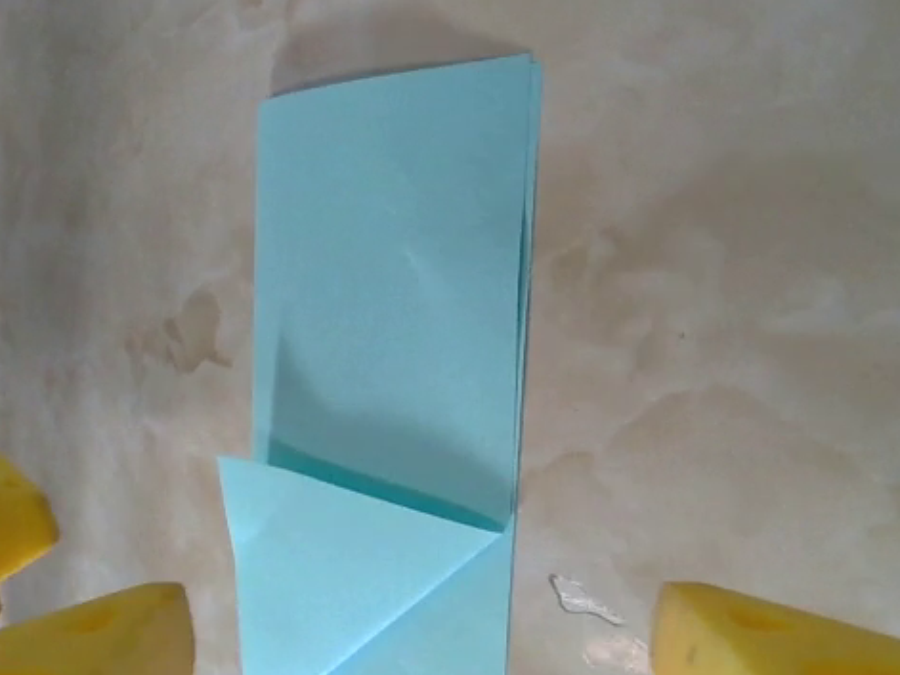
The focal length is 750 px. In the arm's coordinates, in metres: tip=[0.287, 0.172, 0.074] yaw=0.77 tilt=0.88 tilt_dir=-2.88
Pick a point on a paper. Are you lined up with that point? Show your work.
Paper: pixel (369, 505)
Spot straight below the gripper: (676, 513)
Gap right in the image ≈ -0.086 m
Gap up in the image ≈ -0.015 m
Image right, in the arm's axes = (cos(yaw), sin(yaw)) = (cos(0.77), sin(0.77)) = (0.718, 0.696)
Image up, in the arm's axes = (-sin(yaw), cos(yaw)) = (-0.696, 0.718)
Move = gap right × image right + gap up × image up = -0.086 × (0.718, 0.696) + (-0.015) × (-0.696, 0.718) = (-0.051, -0.071) m
Goal = tip + move = (0.287, 0.172) + (-0.051, -0.071) = (0.236, 0.101) m
Distance to move = √((-0.051)² + (-0.071)²) = 0.087 m
Lined up (within 0.02 m)? 0.087 ≥ 0.02, so no
